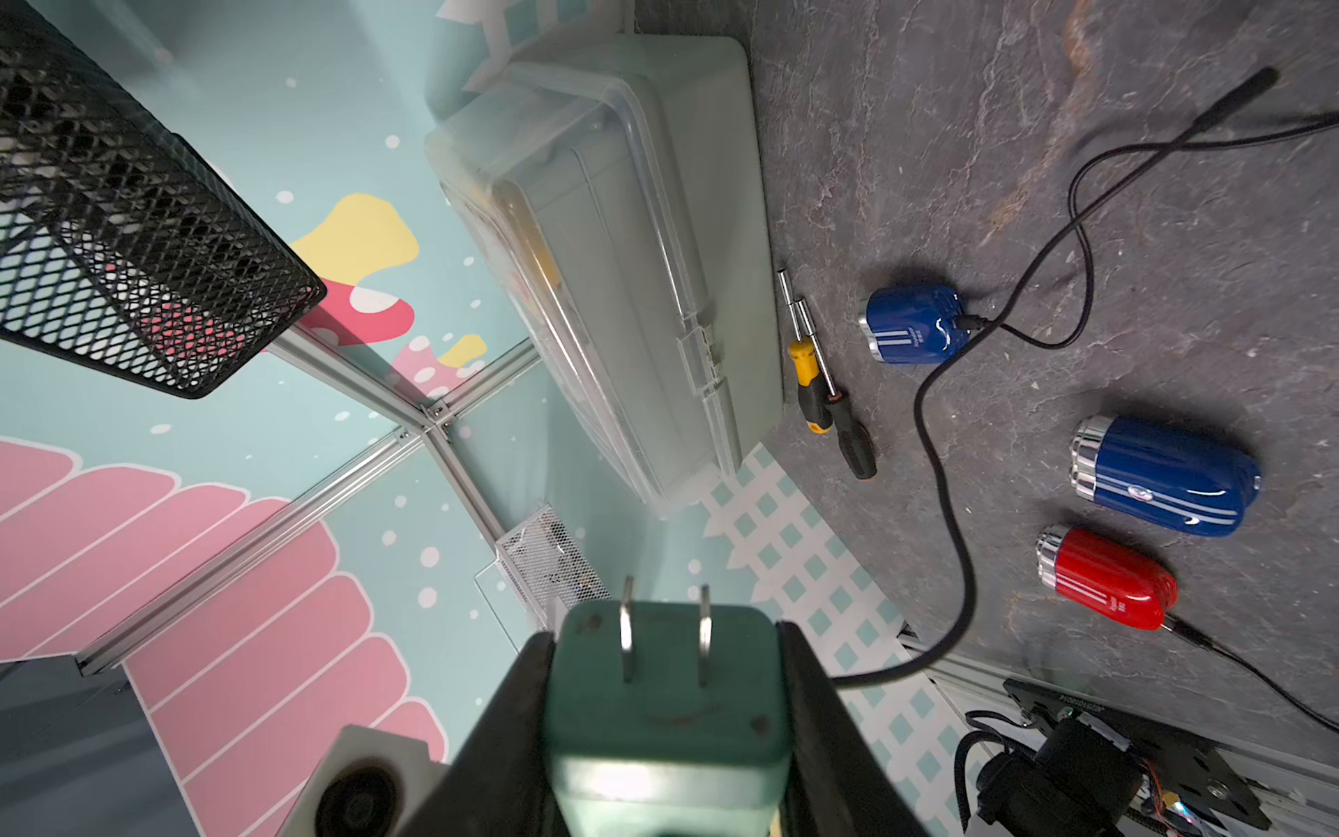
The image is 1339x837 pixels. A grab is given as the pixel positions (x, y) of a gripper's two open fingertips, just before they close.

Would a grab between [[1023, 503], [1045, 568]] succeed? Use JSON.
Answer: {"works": false, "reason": "slips"}

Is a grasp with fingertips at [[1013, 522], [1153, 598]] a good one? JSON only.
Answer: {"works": false, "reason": "finger_hits_object"}

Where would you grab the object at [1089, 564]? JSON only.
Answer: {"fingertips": [[1039, 523], [1191, 610]]}

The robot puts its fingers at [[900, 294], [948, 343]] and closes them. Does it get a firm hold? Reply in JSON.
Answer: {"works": false, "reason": "too_narrow"}

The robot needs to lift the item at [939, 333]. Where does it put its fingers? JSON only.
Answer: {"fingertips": [[880, 276], [970, 363]]}

